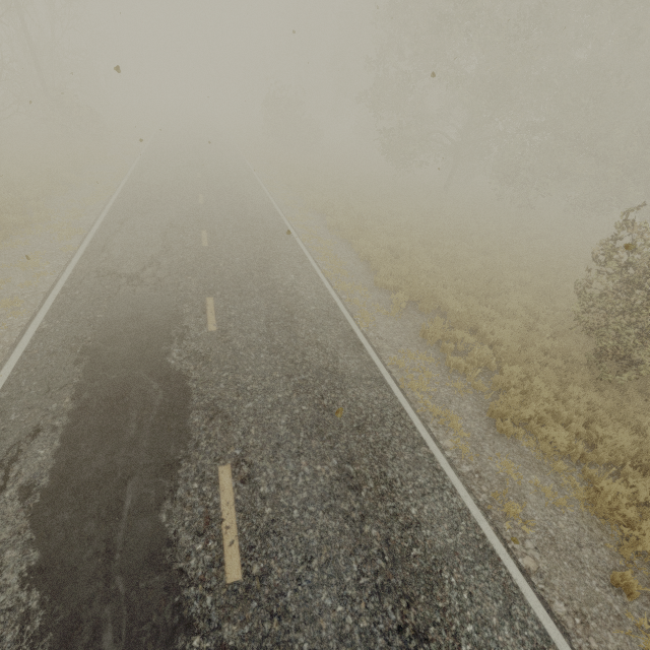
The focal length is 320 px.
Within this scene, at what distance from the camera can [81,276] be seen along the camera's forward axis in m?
8.84

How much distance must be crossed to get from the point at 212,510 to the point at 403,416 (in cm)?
374

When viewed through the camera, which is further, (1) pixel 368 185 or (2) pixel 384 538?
(1) pixel 368 185

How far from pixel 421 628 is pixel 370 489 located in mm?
1657

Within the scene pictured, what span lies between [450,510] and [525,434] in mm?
2879

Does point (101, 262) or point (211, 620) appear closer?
point (211, 620)

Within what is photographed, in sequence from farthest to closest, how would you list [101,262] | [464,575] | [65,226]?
1. [65,226]
2. [101,262]
3. [464,575]

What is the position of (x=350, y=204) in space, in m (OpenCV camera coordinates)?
(1.45, -6.74, 18.19)

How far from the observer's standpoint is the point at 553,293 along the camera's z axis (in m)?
12.2

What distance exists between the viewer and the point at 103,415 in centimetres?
541

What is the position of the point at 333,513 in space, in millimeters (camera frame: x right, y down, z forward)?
(123, 2688, 4637)

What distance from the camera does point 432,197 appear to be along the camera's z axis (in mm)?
23141

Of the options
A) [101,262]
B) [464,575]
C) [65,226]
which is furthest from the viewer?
[65,226]

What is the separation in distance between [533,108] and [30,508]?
30.0m

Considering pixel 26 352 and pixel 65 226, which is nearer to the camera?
pixel 26 352

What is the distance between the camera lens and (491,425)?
268 inches

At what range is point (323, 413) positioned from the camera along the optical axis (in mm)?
6094

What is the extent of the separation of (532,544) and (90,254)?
12699 mm

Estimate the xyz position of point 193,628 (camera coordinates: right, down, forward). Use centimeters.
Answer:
(-140, 323, 346)

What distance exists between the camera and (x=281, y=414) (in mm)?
5910

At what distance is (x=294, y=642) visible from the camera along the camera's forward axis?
11.4 ft

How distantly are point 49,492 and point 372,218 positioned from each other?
16.2 meters
